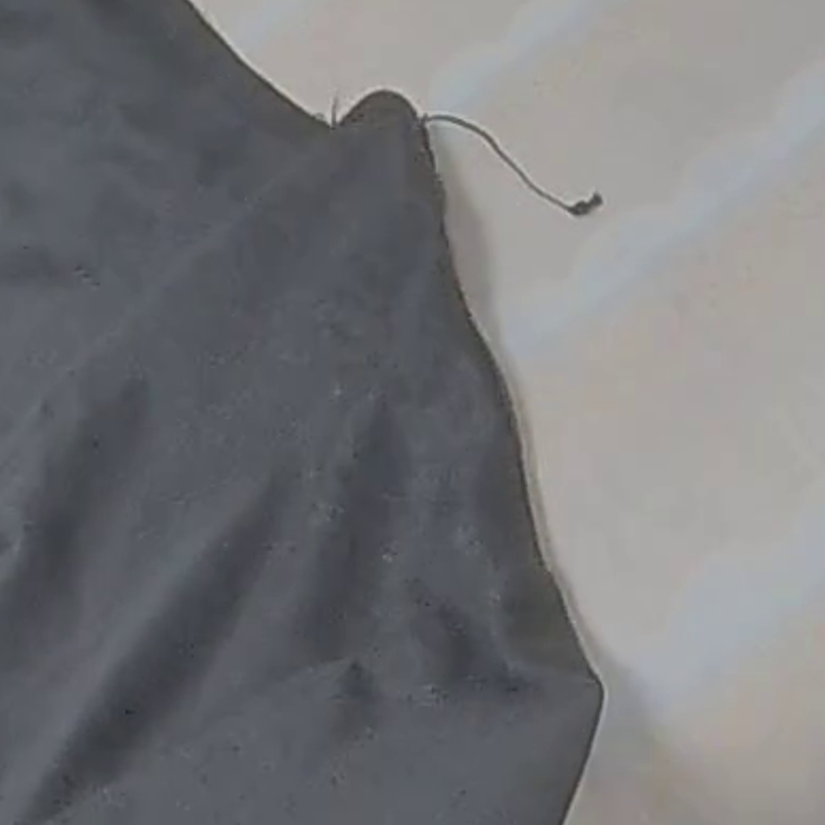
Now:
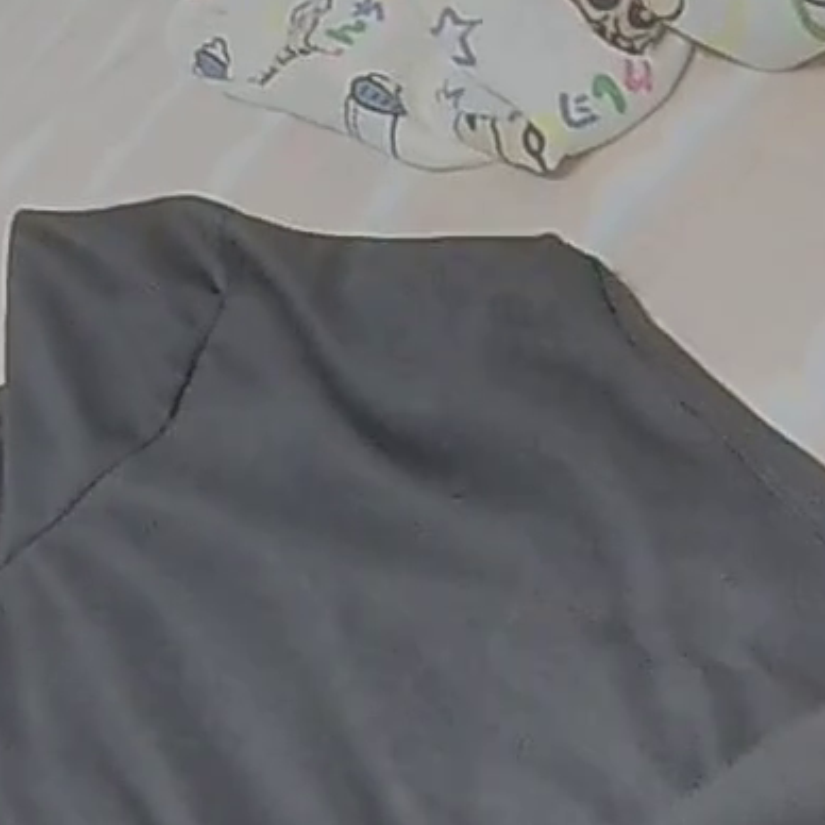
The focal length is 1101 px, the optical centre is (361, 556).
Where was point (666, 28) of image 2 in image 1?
out of view
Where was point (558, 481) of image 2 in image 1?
[49, 96]
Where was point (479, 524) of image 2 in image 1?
[2, 124]
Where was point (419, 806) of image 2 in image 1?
out of view
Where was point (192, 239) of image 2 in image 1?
out of view
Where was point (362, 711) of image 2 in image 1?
out of view
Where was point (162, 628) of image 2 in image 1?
out of view
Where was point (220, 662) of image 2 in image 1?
out of view
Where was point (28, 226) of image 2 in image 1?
out of view
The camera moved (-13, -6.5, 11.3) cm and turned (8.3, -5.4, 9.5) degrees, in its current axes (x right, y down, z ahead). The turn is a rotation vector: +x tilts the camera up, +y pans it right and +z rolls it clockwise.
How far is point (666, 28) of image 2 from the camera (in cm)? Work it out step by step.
Match in image 1: out of view, so can't triangulate
Depth by eye ≈ 27.7 cm
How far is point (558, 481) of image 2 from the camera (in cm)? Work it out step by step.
Match in image 1: (49, 96)
Lens distortion: too large to triangulate
Depth by eye ≈ 24.3 cm
